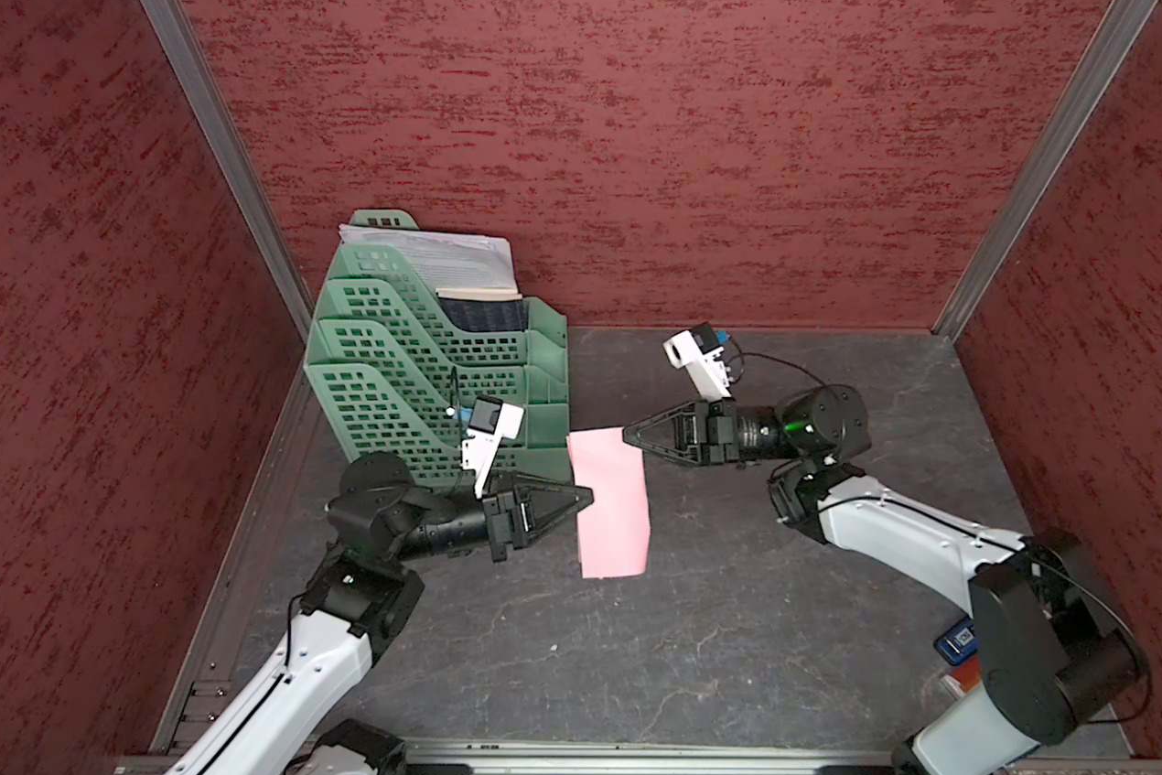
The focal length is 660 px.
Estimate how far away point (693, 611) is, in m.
0.901
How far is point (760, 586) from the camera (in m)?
0.925
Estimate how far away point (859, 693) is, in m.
0.838
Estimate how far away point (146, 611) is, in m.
0.831
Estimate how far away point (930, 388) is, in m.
1.159
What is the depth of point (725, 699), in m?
0.830
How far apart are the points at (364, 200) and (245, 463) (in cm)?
45.8
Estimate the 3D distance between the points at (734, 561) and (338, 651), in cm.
58.7
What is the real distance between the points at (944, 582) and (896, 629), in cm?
41.7
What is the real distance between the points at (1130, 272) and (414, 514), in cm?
91.5
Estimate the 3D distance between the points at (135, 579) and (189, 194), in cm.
50.8
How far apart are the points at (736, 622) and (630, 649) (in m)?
0.148
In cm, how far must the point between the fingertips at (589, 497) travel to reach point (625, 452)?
5.7
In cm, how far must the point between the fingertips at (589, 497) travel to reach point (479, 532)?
11.4
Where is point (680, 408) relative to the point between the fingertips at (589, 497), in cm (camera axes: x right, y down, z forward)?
9.0, -8.6, 1.1
